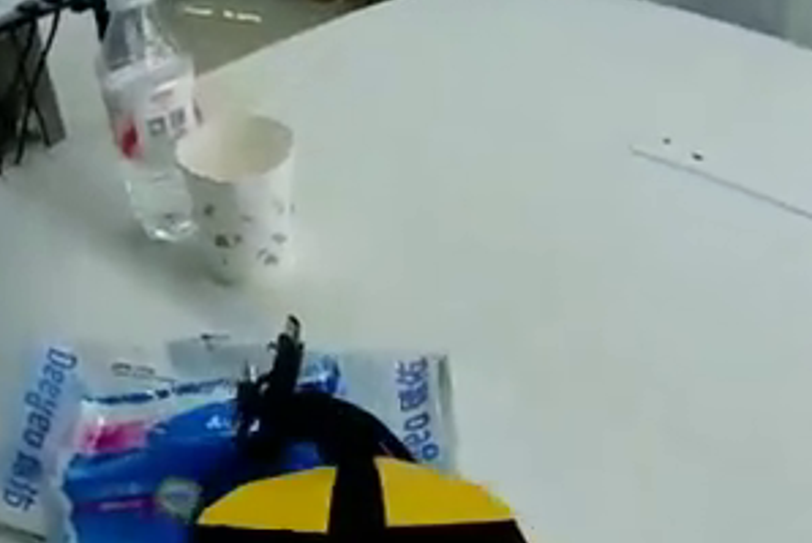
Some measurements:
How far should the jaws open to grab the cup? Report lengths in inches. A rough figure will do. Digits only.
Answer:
2
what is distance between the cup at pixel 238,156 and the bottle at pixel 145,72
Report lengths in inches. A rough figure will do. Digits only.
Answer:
3
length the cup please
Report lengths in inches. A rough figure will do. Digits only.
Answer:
4
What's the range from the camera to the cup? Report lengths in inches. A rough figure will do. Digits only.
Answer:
13
